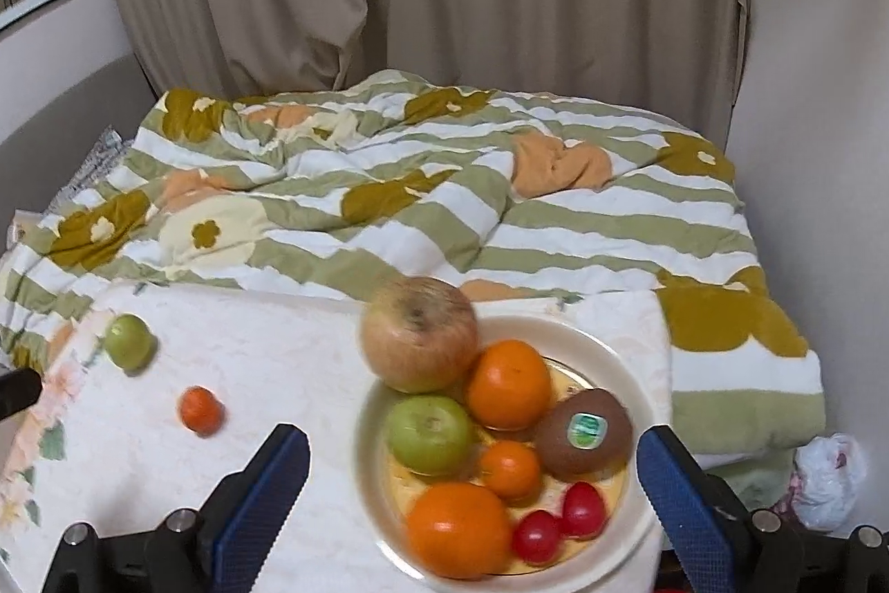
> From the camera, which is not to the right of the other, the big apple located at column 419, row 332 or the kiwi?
the big apple
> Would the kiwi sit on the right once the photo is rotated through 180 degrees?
no
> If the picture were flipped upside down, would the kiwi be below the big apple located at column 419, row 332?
no
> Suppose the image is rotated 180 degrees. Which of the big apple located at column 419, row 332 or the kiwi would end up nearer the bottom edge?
the big apple
